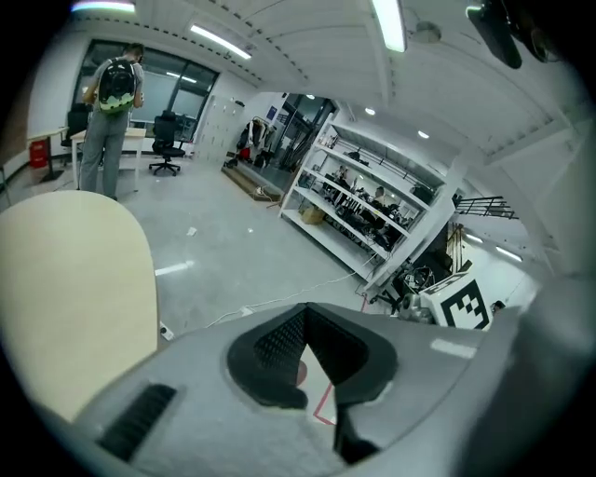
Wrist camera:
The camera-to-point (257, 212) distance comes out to 2.33 m.
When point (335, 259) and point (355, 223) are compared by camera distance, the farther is point (335, 259).
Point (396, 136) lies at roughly 4.92 m from the camera.
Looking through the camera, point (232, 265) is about 1.23 m away.
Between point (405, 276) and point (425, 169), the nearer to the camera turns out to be point (425, 169).
